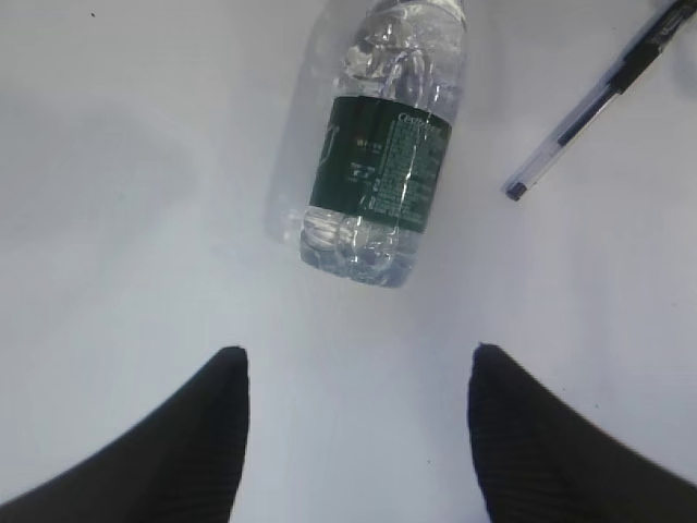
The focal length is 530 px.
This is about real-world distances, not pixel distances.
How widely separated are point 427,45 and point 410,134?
41 mm

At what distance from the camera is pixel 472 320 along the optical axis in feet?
1.006

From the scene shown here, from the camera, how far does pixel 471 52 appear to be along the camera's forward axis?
0.972 feet

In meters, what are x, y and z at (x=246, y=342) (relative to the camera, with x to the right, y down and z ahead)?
(-0.057, 0.055, 0.299)

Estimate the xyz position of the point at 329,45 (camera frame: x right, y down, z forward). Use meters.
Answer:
(-0.011, -0.107, 0.290)

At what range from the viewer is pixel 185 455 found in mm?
78

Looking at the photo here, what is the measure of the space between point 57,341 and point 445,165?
233 mm

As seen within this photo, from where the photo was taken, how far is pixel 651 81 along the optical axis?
0.998 ft

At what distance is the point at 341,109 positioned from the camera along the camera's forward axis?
0.824ft

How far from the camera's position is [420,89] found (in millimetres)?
240

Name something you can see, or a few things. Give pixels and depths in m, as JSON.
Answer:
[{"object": "pen", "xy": [610, 92], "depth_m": 0.301}, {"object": "bottle", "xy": [381, 163], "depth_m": 0.239}]

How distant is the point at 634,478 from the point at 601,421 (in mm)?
279

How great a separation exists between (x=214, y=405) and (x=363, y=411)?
0.743 ft

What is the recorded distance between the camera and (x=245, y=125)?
11.44 inches

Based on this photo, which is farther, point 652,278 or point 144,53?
point 652,278

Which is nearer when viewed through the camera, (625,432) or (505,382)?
(505,382)

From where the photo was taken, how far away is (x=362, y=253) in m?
0.243

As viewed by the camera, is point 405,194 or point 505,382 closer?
point 505,382
